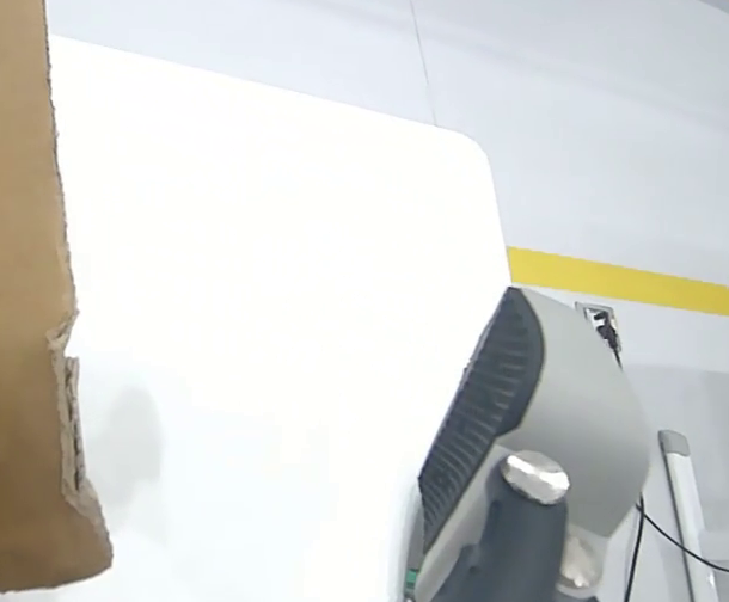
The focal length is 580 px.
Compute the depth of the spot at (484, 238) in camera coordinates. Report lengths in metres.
0.524
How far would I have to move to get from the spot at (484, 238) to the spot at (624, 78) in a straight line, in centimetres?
182.4
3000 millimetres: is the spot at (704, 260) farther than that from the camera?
No.
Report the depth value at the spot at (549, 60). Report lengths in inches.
74.7
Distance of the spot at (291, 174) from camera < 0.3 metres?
No.
